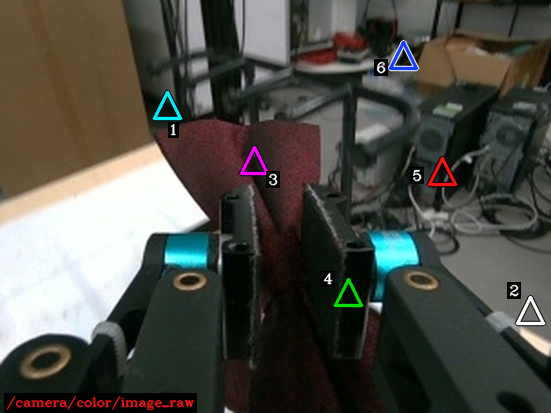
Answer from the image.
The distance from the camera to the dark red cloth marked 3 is 0.15m.
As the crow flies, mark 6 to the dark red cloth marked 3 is 3.10m.
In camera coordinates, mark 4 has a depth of 0.08m.
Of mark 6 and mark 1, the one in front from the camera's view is mark 1.
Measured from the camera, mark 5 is 1.45m away.
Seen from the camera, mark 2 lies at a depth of 1.12m.
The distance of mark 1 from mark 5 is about 1.57m.
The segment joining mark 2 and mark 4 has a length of 1.26m.
